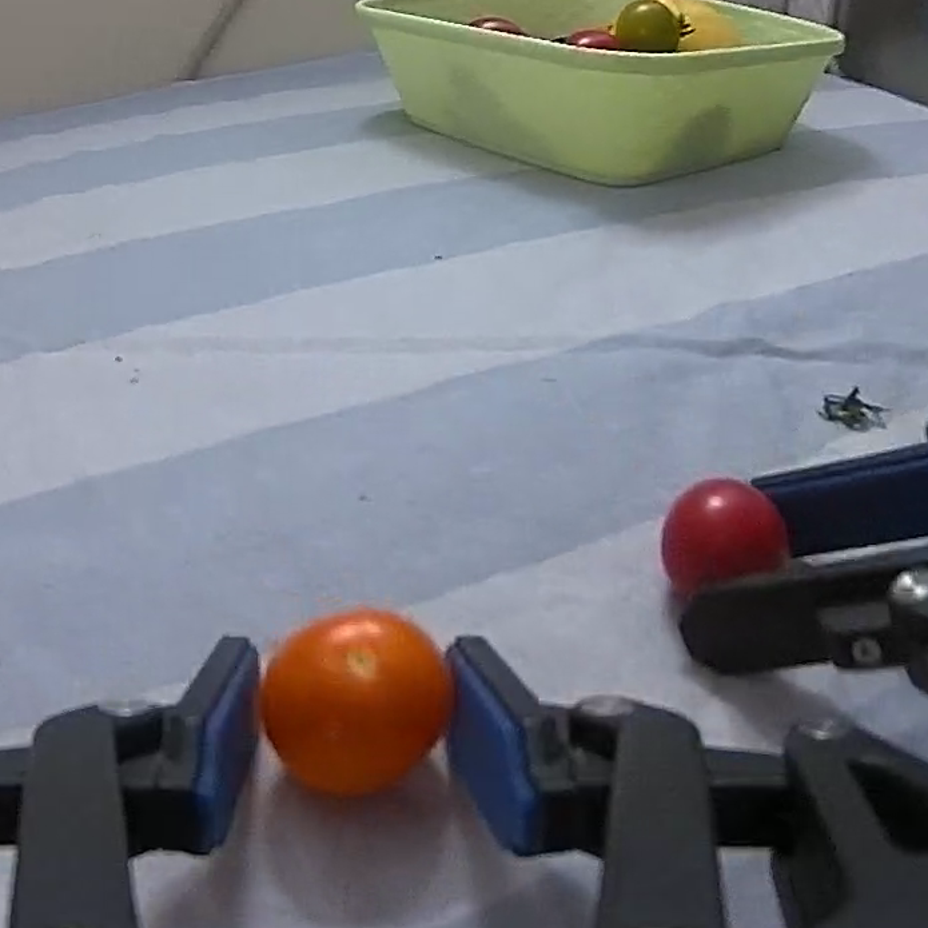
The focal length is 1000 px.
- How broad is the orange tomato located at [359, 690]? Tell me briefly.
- I'd put it at 2.7 centimeters.
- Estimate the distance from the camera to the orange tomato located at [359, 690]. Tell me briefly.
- That's 13.2 centimeters.
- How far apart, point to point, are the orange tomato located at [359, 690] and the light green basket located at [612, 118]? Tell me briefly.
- About 25.6 centimeters apart.
